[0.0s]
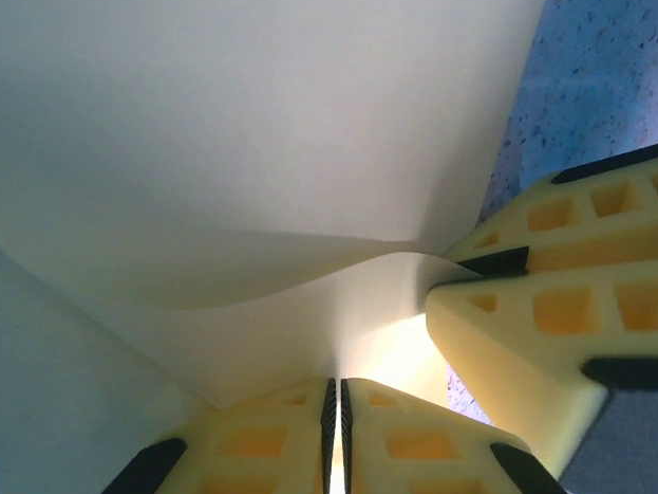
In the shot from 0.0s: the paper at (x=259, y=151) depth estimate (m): 0.064
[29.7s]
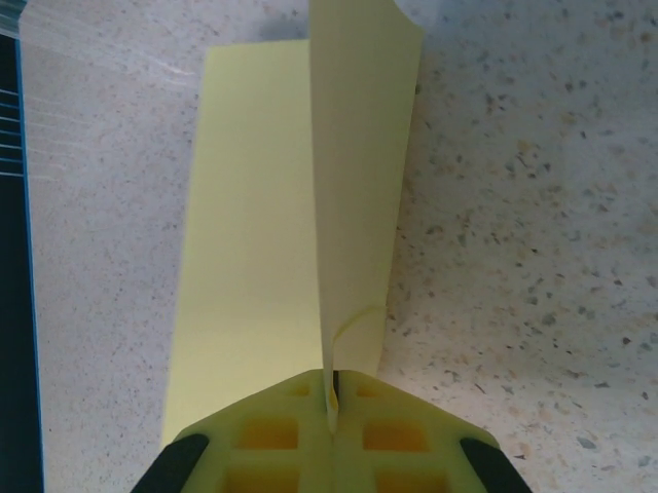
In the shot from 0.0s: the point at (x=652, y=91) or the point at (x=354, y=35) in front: point at (x=354, y=35)
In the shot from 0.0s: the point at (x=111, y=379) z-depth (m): 0.064
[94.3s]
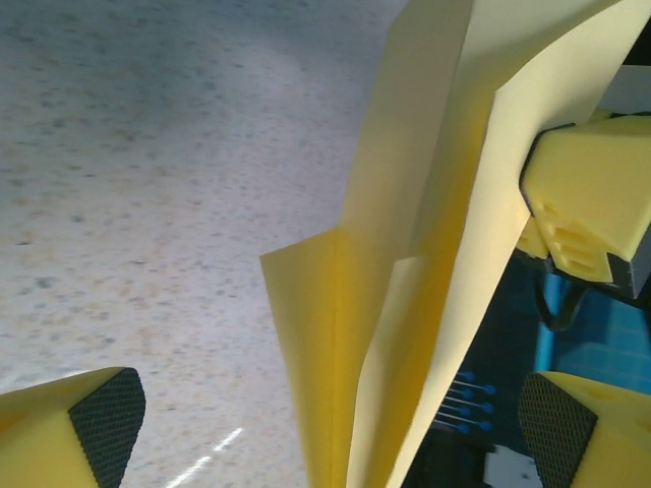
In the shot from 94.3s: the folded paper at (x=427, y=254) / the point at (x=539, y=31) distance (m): 0.059
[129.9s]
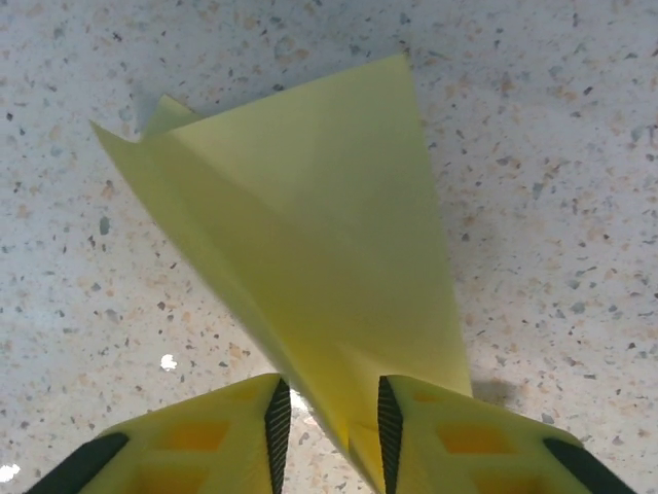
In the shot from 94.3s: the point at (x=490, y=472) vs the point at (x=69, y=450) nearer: point at (x=69, y=450)
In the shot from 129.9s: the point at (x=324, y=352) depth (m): 0.119
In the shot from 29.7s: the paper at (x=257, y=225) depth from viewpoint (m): 0.193
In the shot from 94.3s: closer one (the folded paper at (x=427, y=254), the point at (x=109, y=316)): folded paper at (x=427, y=254)
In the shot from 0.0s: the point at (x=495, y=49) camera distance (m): 0.085
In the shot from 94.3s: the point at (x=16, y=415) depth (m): 0.071
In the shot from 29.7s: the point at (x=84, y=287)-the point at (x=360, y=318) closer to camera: point at (x=360, y=318)
